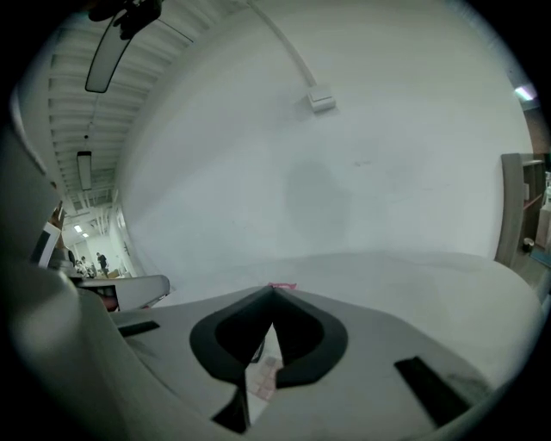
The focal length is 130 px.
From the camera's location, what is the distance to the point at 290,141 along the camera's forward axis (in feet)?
1.357

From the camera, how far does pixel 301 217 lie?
472 mm

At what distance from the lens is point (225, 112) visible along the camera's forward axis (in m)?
0.461

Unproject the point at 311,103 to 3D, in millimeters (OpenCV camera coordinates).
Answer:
(125, -395, 343)

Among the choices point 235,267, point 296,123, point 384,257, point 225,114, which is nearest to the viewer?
point 384,257

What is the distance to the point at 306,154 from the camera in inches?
16.06

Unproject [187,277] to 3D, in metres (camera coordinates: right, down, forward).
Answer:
(-0.699, 0.470, 0.862)

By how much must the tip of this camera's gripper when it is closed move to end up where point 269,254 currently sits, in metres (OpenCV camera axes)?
(-0.018, 0.104, 0.450)

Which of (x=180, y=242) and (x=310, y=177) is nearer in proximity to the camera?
(x=310, y=177)

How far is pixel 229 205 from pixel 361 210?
0.533 metres

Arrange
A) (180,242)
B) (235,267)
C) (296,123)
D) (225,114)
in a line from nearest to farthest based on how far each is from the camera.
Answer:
(296,123) → (225,114) → (235,267) → (180,242)

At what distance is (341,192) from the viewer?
0.400 metres

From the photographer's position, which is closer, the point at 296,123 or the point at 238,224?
the point at 296,123

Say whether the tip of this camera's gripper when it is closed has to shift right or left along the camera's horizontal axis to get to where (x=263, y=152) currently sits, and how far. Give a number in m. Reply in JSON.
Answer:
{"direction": "left", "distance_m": 0.037}

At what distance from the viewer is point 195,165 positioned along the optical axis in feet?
1.925

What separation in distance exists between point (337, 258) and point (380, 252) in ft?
0.500

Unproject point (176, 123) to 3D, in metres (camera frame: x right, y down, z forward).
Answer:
(-0.624, -0.606, 0.581)

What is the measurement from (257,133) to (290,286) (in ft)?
1.829

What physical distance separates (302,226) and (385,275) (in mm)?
313

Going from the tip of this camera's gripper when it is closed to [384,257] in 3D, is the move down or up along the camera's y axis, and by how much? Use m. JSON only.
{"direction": "down", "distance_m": 0.073}

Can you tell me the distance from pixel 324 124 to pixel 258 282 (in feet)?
1.930

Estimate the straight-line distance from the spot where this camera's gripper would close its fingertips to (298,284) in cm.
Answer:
30.5

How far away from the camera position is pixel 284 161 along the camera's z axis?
0.440m

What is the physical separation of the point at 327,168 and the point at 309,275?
0.359m

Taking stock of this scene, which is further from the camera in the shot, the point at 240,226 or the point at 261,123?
the point at 240,226

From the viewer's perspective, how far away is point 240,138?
471 millimetres

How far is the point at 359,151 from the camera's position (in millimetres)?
342
